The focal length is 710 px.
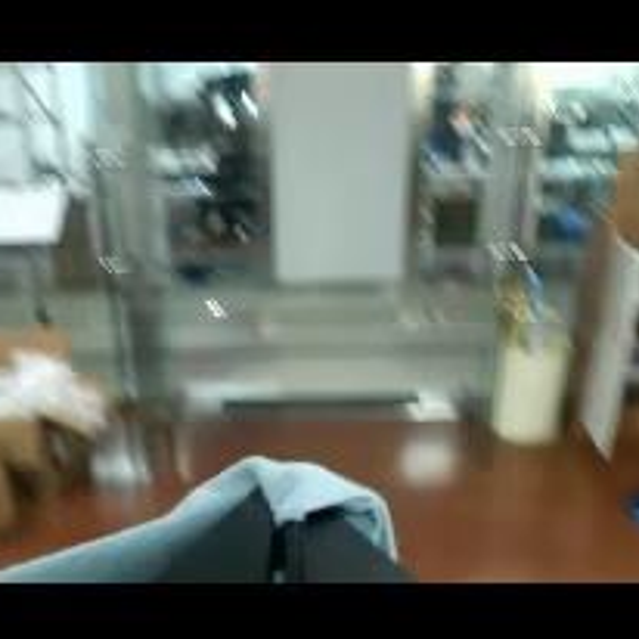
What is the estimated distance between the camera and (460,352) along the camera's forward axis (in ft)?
9.10

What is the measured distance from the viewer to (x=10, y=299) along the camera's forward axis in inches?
103.60

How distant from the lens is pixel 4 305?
8.647ft

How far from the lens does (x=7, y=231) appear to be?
247.2 centimetres

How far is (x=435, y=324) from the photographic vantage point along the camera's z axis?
109.53 inches
